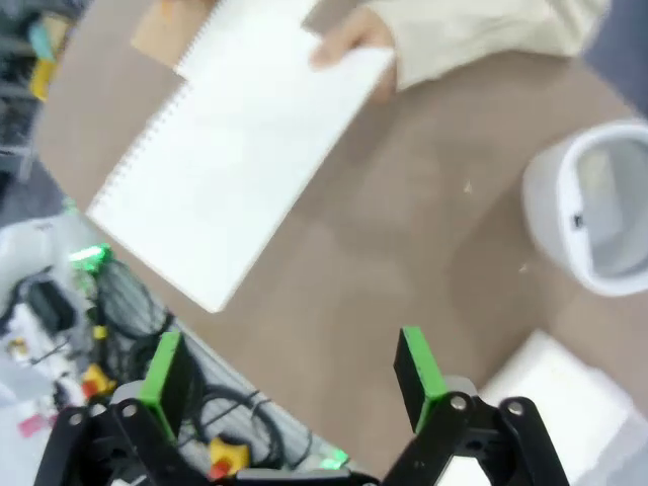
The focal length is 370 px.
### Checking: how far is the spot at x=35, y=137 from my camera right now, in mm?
582 millimeters

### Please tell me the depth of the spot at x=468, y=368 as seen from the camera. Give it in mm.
400 millimeters

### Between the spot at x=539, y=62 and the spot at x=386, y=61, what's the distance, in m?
0.218 meters

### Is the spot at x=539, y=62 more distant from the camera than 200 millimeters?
Yes

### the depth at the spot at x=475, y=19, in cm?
27.2 centimeters

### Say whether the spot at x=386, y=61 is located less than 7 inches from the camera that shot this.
No

